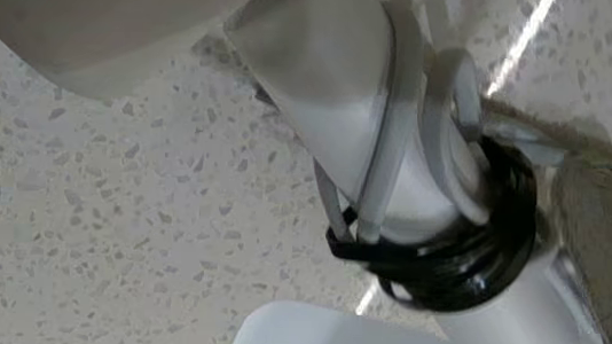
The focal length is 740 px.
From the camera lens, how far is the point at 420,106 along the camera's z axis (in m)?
0.21

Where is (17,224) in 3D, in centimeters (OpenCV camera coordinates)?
(-10.2, 1.8, 25.2)

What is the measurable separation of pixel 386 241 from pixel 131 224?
0.10 metres

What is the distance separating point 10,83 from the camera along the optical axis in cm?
22.8

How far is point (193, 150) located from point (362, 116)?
3.08 inches

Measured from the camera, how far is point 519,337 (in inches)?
9.40

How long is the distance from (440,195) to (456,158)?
0.01 meters

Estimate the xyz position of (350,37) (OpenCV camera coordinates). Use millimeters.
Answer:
(10, -33, 191)

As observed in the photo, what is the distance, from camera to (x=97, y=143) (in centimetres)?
24.6

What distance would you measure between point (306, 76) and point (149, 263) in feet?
0.38

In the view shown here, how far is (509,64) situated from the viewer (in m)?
0.27

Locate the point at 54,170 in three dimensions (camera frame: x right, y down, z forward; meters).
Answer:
(-0.086, -0.001, 0.246)

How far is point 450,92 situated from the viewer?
216mm

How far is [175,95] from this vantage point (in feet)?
0.80

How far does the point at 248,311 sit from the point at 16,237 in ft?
0.32

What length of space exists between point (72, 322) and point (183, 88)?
0.344 ft

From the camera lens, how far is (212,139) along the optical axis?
0.26 meters

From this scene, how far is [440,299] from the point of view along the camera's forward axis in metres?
0.23
